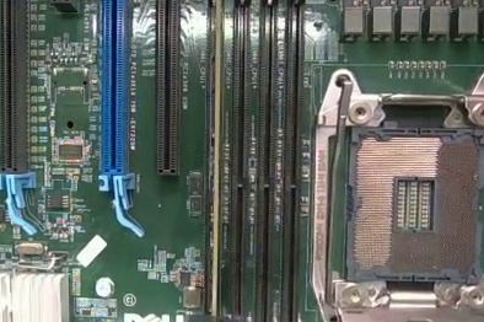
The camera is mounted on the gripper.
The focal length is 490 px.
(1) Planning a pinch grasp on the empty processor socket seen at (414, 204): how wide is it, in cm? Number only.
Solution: 4.9
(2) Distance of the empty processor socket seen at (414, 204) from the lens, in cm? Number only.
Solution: 18.7
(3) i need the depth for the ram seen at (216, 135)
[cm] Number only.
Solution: 18.7
